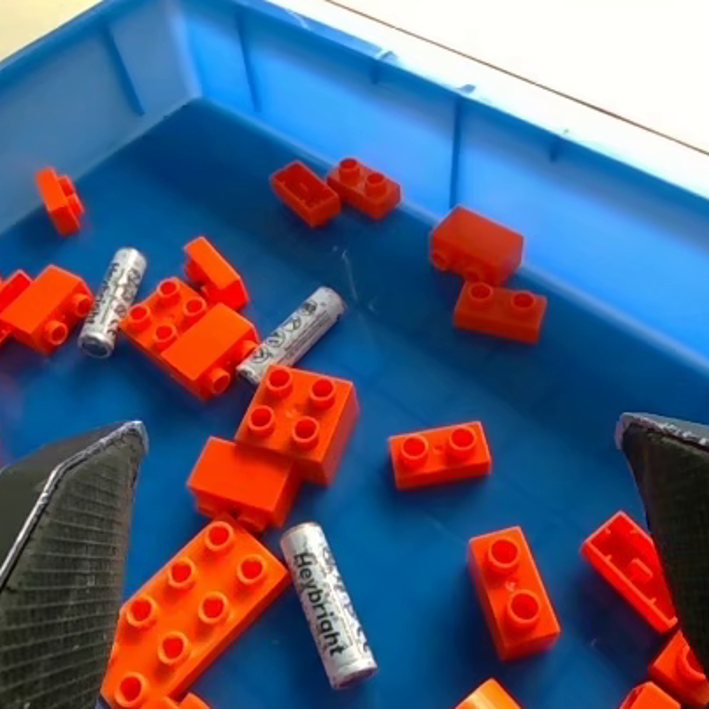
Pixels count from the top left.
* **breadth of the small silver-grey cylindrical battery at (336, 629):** 1.2 cm
